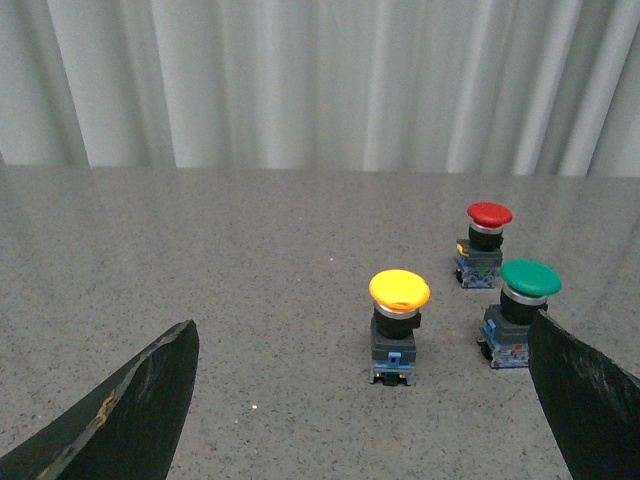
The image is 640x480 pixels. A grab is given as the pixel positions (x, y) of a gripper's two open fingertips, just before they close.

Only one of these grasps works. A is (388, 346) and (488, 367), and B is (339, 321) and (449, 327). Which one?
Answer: B

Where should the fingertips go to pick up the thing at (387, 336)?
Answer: [[350, 315], [439, 330]]

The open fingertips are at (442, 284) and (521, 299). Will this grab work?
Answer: No

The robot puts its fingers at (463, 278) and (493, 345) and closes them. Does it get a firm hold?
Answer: No

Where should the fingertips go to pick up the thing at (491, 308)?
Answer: [[479, 307], [556, 308]]

